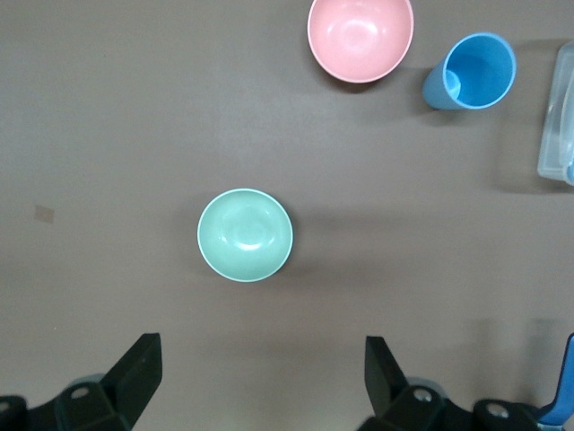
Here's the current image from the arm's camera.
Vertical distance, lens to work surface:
0.532 meters
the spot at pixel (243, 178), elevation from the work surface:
0.000 meters
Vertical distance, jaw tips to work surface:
0.380 meters
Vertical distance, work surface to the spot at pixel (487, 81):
0.066 meters
